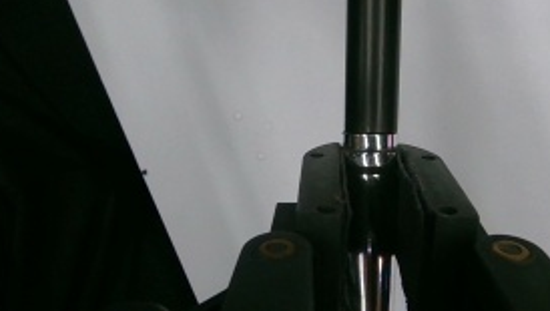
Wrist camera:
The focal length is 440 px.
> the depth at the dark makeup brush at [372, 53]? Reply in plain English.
The camera sees the dark makeup brush at [372, 53] at a depth of 0.081 metres.
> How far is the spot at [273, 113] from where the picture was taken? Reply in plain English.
The spot at [273, 113] is at a depth of 0.217 metres.
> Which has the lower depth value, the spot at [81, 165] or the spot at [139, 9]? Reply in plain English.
Between the spot at [81, 165] and the spot at [139, 9], the one that comes first in depth is the spot at [139, 9].
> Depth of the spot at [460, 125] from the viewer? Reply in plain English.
The distance between the camera and the spot at [460, 125] comes out to 0.206 metres.
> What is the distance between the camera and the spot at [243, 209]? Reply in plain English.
From the viewpoint of this photo, the spot at [243, 209] is 0.221 metres away.
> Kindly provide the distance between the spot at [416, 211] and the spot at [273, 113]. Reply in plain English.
The real-world distance between the spot at [416, 211] and the spot at [273, 113] is approximately 0.150 metres.
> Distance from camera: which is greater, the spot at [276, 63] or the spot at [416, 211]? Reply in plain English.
Of the spot at [276, 63] and the spot at [416, 211], the one sitting further away is the spot at [276, 63].
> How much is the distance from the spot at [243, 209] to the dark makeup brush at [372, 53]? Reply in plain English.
Straight-line distance, the spot at [243, 209] to the dark makeup brush at [372, 53]: 0.151 metres.
